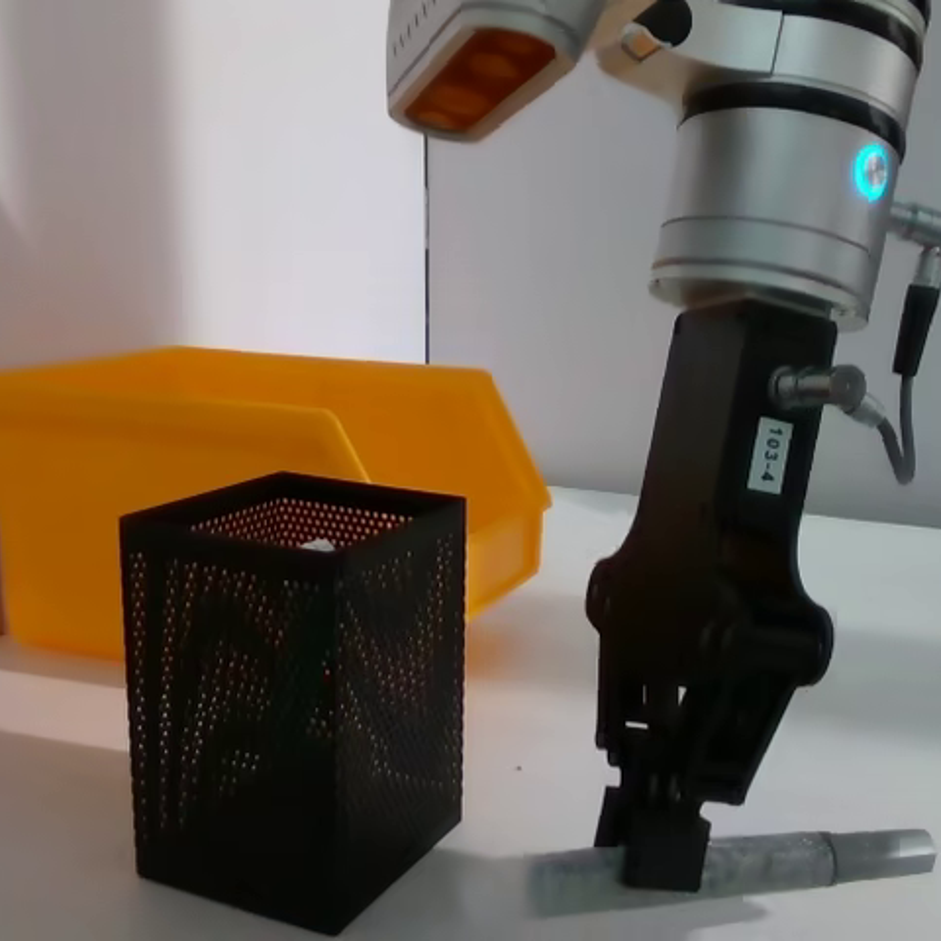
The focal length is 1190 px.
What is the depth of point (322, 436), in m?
0.448
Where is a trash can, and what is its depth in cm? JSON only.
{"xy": [297, 602], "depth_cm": 31.3}
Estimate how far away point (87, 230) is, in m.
0.577
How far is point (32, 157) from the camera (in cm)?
54.1
